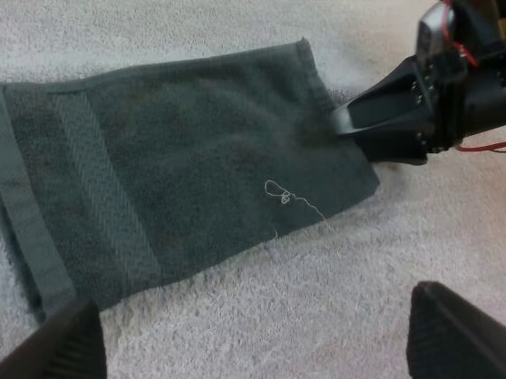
Across, is the cloth near 131,172 bigger than 300 millimeters?
No.

